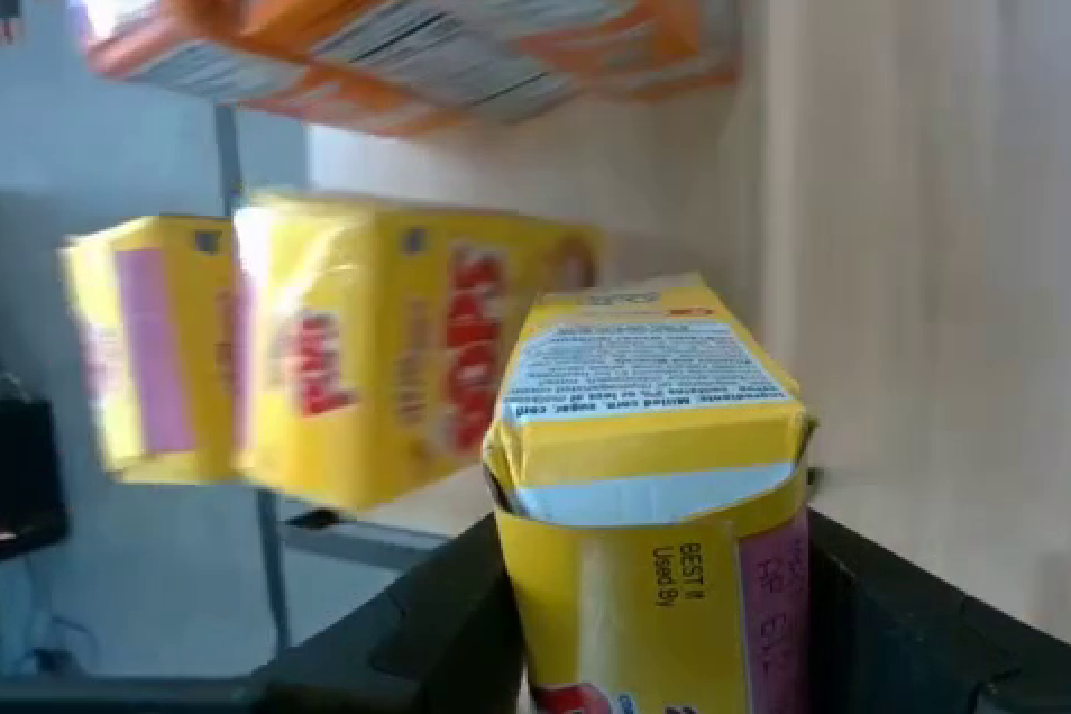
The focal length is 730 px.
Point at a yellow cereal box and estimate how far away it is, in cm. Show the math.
Position in the image: (647, 434)
Endpoints: (503, 551), (806, 544)
Size in pixels = sqrt((806 - 503)^2 + (551 - 544)^2) = 303 px
True size: about 3.5 cm
Depth = focal length * true size / size in pixels = 730 * 3.5 / 303 = 8.4 cm
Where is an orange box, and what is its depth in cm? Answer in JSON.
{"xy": [165, 43], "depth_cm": 18.0}
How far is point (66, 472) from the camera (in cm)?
212.9
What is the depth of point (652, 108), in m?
0.246
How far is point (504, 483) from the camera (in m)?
0.081
